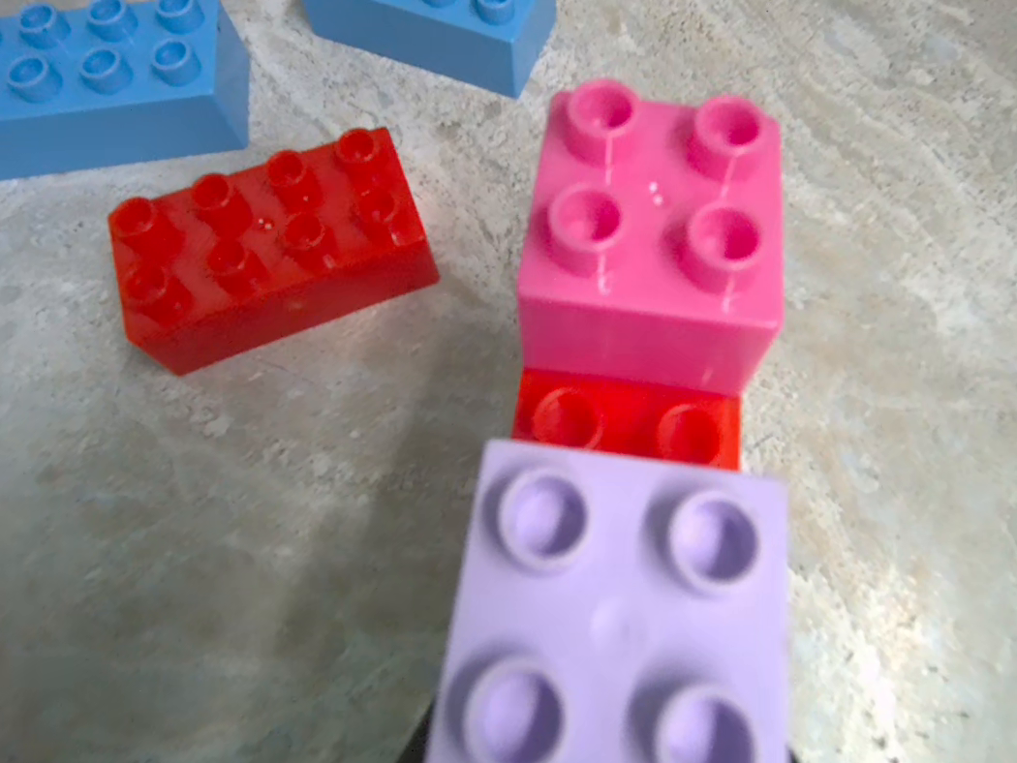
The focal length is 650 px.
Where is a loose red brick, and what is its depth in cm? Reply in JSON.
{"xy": [268, 250], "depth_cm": 14.2}
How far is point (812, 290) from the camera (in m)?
0.162
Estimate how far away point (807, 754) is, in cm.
12.4
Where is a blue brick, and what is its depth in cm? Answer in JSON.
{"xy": [87, 80], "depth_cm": 15.1}
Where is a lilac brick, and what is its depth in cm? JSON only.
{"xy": [618, 643], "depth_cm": 5.7}
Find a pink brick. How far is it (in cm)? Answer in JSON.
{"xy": [651, 239], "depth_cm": 7.3}
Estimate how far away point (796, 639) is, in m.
0.131
